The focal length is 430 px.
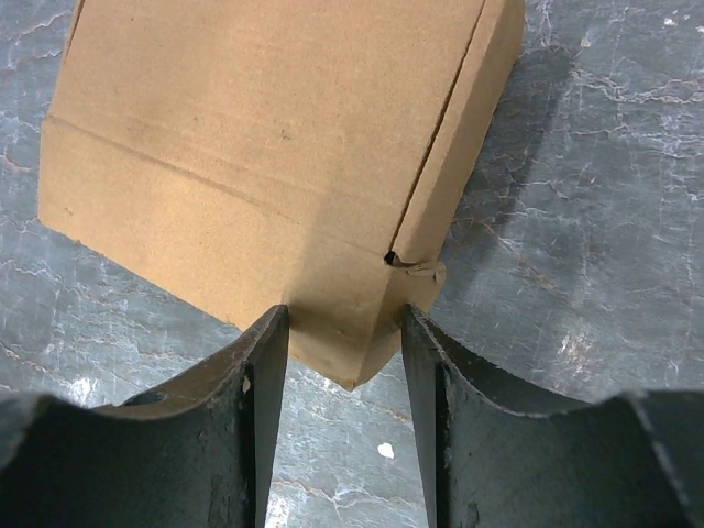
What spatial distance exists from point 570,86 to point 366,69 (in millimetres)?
82

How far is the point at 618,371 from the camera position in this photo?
152 mm

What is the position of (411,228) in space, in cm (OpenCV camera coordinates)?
(1.8, -1.1, 12.6)

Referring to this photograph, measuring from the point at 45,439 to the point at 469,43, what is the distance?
12.9 centimetres

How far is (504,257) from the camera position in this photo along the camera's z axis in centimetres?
16.7

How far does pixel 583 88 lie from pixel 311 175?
107 millimetres

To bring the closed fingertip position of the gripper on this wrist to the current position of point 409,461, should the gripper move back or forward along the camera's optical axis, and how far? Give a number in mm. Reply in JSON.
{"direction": "forward", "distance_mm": 31}

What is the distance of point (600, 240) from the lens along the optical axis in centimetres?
15.5

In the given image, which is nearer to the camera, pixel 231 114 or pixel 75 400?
pixel 231 114

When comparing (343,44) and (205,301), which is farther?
(205,301)

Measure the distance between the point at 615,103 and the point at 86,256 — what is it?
0.28 metres

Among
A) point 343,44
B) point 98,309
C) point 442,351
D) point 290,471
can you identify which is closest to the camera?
point 442,351

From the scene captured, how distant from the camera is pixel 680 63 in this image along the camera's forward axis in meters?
0.15

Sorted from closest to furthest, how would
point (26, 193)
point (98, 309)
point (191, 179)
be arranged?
point (191, 179)
point (98, 309)
point (26, 193)

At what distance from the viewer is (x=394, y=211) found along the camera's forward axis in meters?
0.13

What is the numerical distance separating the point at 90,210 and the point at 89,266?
0.289 feet

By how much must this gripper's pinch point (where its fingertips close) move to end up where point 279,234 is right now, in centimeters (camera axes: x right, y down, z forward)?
(-2.1, -2.8, -0.5)

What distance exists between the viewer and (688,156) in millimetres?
145

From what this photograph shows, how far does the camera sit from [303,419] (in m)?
0.20

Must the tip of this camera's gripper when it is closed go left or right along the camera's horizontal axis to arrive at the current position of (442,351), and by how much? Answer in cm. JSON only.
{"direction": "right", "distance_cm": 2.4}

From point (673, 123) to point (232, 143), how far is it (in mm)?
154

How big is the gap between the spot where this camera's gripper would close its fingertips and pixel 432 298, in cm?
4.0

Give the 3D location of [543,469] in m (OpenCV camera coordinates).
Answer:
(0.023, 0.024, 0.050)

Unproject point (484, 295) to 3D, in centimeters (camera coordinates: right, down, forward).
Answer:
(5.3, 1.2, 17.0)

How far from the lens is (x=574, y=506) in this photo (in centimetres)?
4.4

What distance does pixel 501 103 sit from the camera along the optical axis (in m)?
0.17

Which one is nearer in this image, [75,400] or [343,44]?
[343,44]
